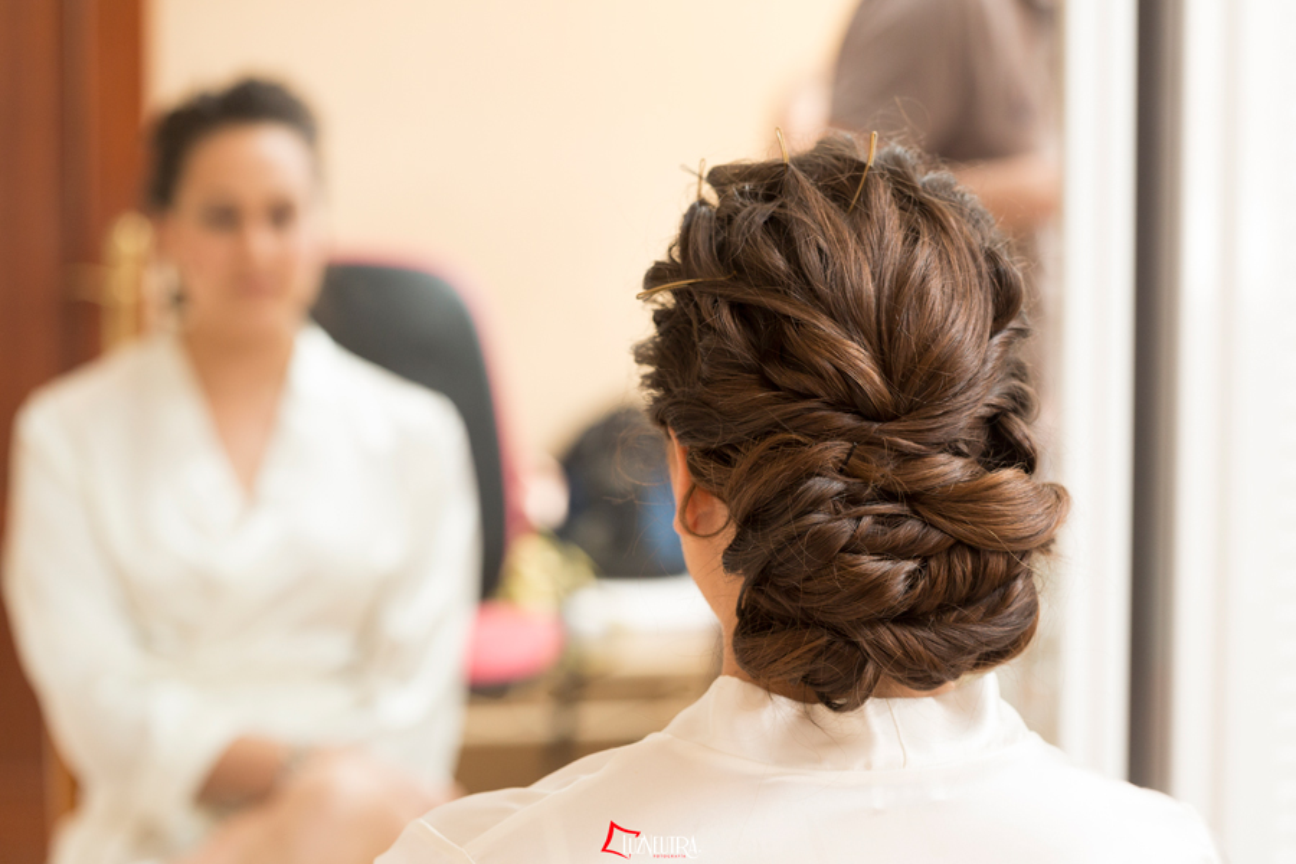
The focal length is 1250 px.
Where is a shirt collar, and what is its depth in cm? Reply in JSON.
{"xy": [853, 730], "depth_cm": 56.8}
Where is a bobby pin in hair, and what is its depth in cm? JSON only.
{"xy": [674, 285], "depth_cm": 59.8}
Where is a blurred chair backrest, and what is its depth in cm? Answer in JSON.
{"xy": [431, 360], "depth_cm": 141.3}
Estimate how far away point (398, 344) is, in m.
1.412
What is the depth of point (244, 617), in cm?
114.1
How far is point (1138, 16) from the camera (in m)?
0.818
